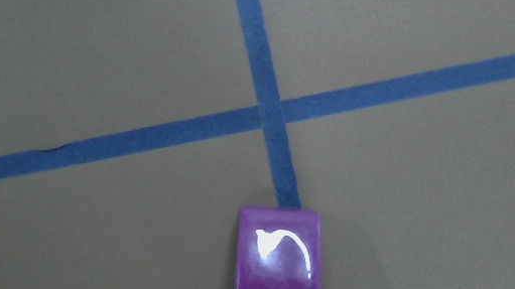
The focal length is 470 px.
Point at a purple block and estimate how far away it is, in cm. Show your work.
Pixel: (278, 241)
Edges: (237, 257), (320, 261)
Apparent size = √((320 − 237)² + (261 − 257)²) = 83 px
Actual size ≈ 3.2 cm
Depth = focal length × actual size ÷ apparent size = 470 × 3.2 ÷ 83 = 18.1 cm
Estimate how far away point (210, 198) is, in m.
0.201
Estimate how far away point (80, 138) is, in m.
0.203
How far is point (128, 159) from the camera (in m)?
0.202
